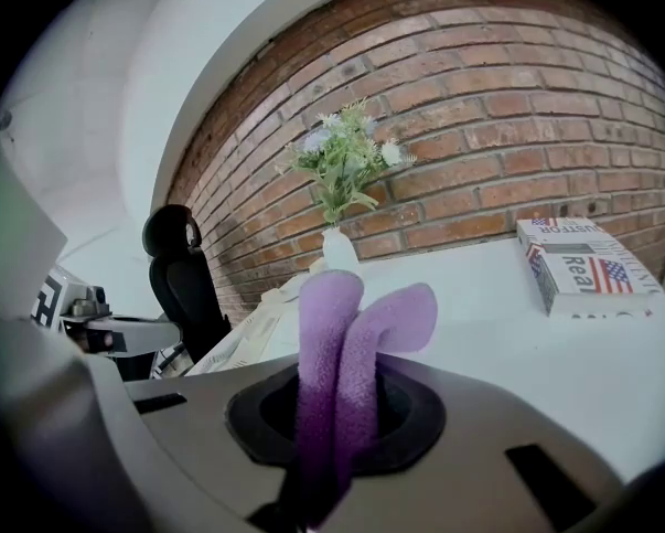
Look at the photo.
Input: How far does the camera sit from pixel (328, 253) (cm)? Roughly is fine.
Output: 33
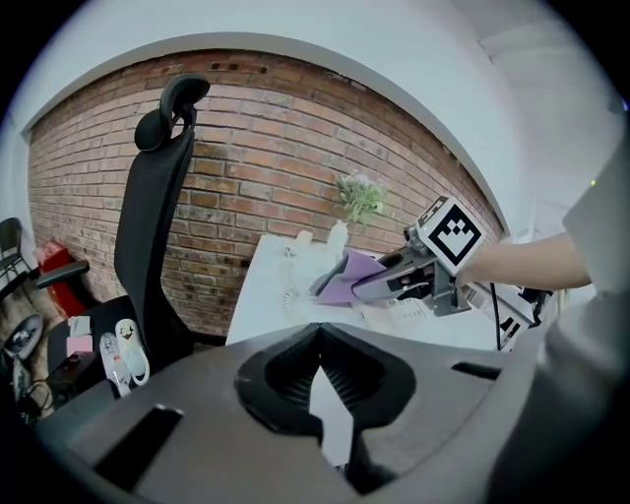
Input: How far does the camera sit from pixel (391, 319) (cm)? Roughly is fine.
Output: 24
